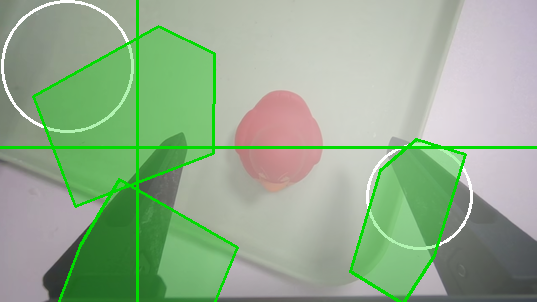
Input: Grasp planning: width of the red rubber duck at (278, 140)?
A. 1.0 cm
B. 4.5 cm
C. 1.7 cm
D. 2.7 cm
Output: B
